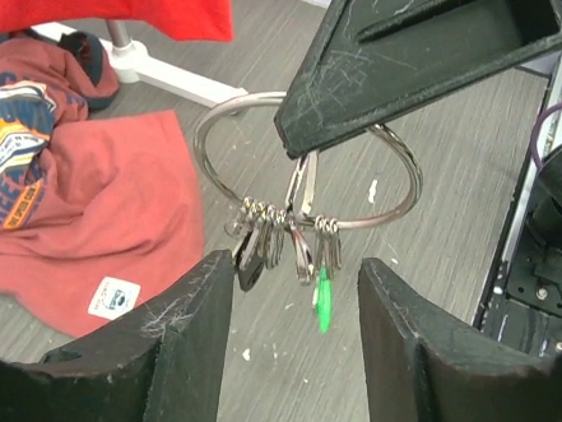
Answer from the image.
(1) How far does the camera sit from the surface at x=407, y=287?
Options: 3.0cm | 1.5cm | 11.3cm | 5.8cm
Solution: 11.3cm
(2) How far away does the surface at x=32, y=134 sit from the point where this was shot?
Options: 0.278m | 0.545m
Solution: 0.545m
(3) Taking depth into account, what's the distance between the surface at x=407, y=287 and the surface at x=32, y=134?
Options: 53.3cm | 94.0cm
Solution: 53.3cm
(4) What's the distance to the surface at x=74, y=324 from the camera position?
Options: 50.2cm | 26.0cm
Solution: 50.2cm
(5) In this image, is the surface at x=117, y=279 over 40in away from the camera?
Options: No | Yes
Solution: No
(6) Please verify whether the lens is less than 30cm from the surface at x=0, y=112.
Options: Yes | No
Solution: No
